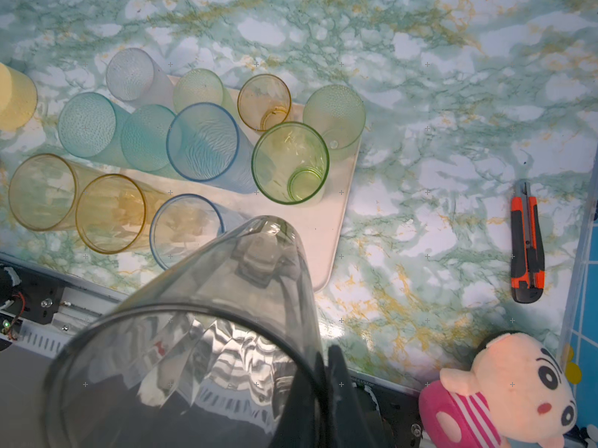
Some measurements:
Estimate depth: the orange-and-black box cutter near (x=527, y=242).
Close to 339 millimeters.
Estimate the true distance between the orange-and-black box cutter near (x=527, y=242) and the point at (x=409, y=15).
Approximately 378 millimeters.
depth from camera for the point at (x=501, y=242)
That's 355 millimeters.
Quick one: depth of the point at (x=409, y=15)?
Maybe 389 millimeters.
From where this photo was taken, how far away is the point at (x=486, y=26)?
Close to 370 millimeters.
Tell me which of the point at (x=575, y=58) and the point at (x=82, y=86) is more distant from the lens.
The point at (x=82, y=86) is farther.
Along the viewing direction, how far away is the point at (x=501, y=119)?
It's about 362 millimeters away.
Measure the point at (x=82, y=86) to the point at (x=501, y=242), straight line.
roughly 742 millimeters
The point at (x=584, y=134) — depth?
Estimated at 343 millimeters.
